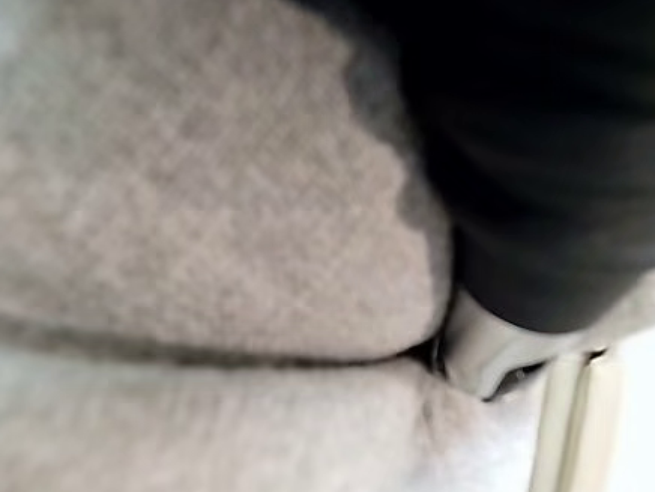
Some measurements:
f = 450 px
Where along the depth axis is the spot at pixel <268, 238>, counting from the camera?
about 59 mm
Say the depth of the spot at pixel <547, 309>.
about 61 mm
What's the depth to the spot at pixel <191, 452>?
about 60 mm
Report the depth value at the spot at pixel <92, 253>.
about 54 mm
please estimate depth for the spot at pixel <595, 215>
about 49 mm
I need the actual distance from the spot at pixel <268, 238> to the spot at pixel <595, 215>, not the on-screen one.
about 39 mm
